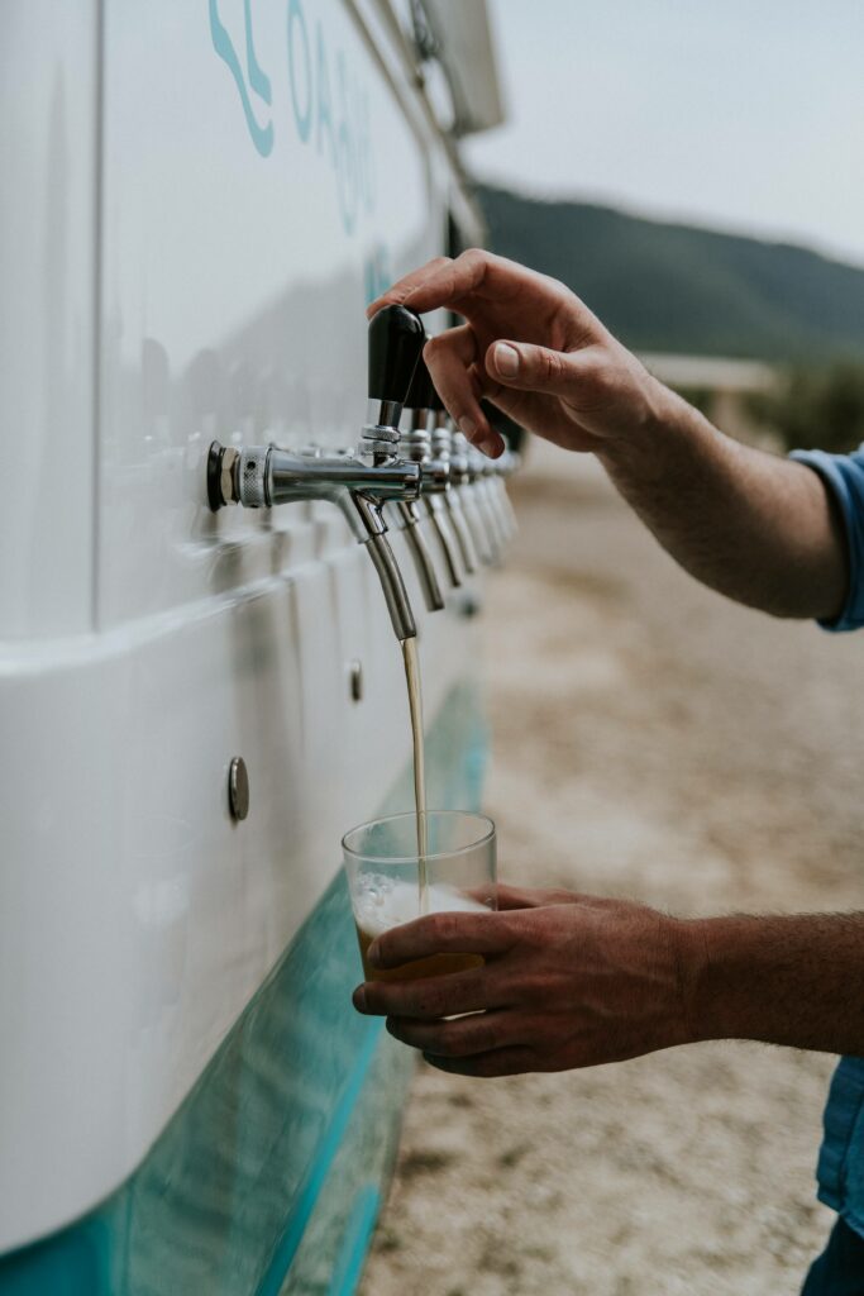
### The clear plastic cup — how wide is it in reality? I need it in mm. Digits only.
96

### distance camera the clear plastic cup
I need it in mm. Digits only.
1036

